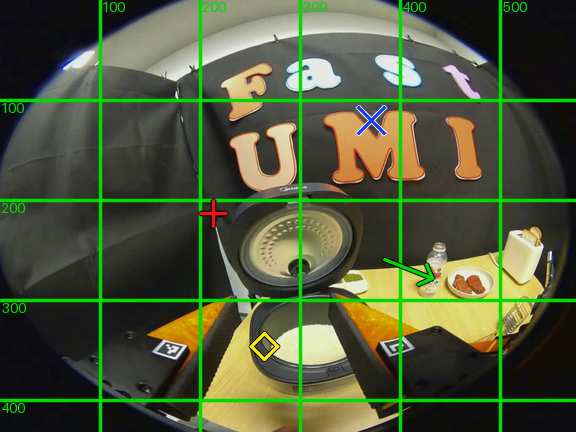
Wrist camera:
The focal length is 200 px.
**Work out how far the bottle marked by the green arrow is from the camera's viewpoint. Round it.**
41 cm

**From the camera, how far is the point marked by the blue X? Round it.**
60 cm

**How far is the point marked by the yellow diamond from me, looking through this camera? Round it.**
24 cm

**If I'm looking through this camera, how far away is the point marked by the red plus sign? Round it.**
104 cm

